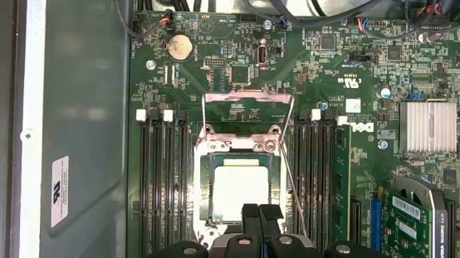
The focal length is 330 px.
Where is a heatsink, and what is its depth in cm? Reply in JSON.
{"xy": [428, 126], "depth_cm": 27.4}
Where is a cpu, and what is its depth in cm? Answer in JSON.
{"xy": [242, 192], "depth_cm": 26.4}
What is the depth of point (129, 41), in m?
0.268
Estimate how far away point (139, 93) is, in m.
0.269
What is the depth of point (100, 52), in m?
0.207
